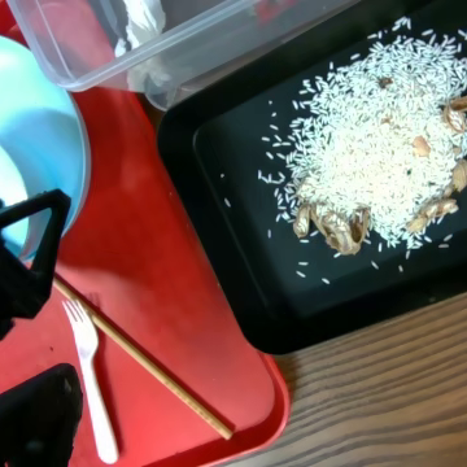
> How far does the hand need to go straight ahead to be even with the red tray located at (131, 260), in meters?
0.236 meters.
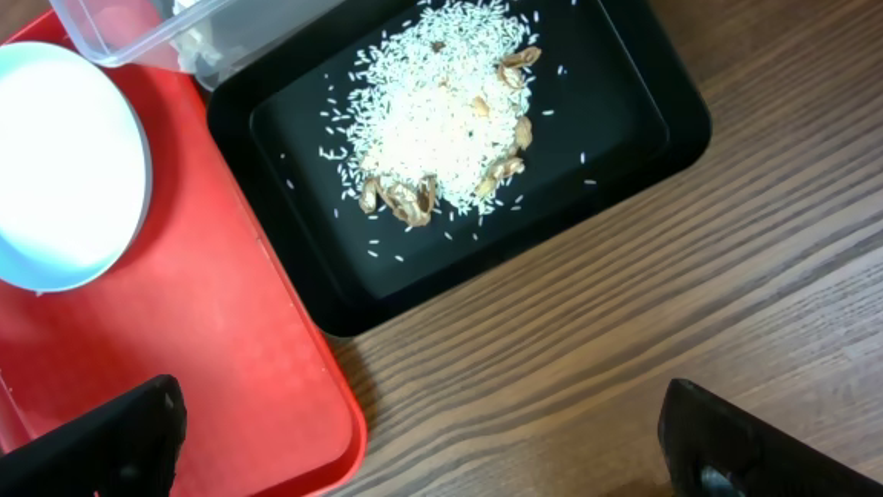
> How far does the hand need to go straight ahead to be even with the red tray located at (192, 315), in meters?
0.244 meters.
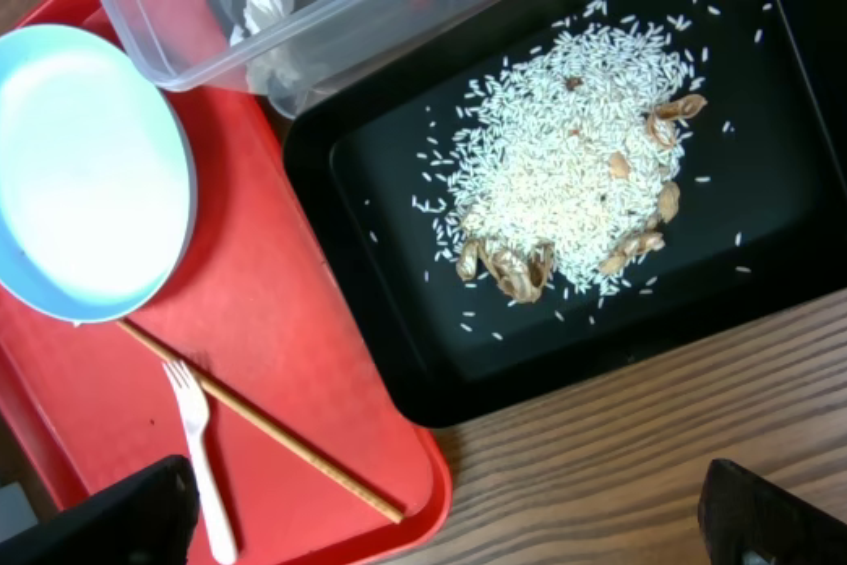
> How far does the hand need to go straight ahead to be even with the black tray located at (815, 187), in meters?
0.194 meters.
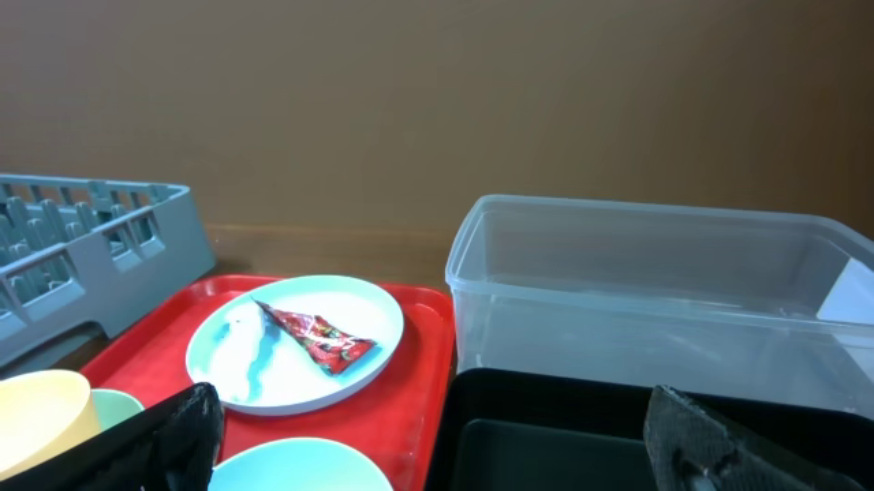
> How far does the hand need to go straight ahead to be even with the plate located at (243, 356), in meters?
0.238 meters.
